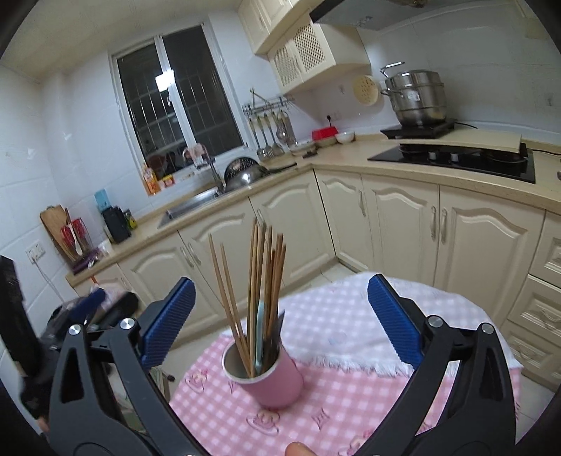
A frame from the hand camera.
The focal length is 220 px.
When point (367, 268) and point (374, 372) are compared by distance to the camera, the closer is point (374, 372).
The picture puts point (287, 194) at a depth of 1.267 m.
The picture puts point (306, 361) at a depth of 0.292 m.
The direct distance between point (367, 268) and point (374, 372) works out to 1.069 m.
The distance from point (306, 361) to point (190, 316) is 1.163 m.
